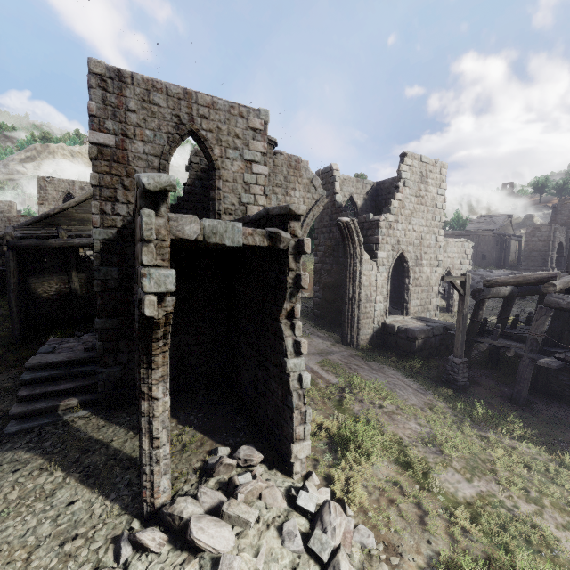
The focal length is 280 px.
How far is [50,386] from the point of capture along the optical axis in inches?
386

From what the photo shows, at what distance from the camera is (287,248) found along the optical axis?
696cm

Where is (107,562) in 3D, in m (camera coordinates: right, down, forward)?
(-3.22, 5.03, 5.17)

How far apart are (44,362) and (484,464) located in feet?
47.7

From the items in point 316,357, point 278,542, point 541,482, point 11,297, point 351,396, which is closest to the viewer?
point 278,542

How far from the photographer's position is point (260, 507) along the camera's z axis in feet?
18.6

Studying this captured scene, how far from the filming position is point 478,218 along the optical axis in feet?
167

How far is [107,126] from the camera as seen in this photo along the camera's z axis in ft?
29.3

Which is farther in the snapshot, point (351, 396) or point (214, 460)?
point (351, 396)

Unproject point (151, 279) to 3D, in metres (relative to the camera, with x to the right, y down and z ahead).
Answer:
(-2.07, -0.09, 4.42)

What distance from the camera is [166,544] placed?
17.1 feet

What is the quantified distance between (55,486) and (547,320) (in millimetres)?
15871

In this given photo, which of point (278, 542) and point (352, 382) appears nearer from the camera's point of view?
point (278, 542)

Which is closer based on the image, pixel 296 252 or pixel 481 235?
pixel 296 252

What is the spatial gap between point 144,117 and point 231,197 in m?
3.70

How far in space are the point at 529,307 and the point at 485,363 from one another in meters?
12.7

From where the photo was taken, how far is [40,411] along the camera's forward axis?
9109 millimetres

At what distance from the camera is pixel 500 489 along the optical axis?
693cm

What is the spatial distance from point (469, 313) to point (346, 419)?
17410 millimetres

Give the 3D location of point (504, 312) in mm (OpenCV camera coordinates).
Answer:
(10658, 1319, 13836)

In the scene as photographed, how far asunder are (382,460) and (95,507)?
6.95 m

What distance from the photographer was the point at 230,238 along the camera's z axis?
5.48m

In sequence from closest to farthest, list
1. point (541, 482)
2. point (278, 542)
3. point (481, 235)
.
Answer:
point (278, 542) < point (541, 482) < point (481, 235)
